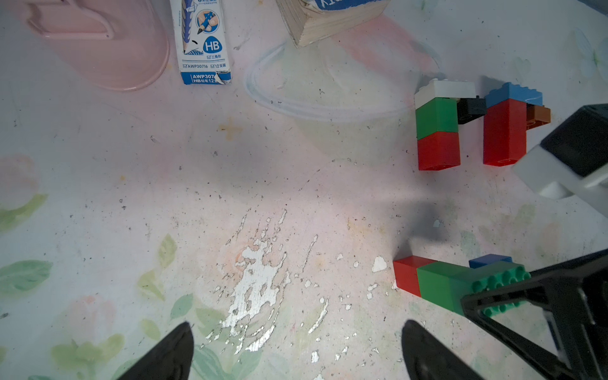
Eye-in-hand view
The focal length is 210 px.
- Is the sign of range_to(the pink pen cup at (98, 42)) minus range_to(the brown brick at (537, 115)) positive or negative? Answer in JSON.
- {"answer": "negative"}
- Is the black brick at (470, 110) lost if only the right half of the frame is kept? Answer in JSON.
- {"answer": "no"}
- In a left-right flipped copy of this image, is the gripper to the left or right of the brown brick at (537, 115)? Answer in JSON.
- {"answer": "right"}
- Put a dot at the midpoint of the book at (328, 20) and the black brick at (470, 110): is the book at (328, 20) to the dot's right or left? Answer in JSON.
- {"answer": "left"}
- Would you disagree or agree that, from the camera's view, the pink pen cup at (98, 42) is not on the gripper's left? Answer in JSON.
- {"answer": "disagree"}
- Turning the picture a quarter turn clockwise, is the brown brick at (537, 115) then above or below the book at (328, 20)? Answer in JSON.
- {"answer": "below"}
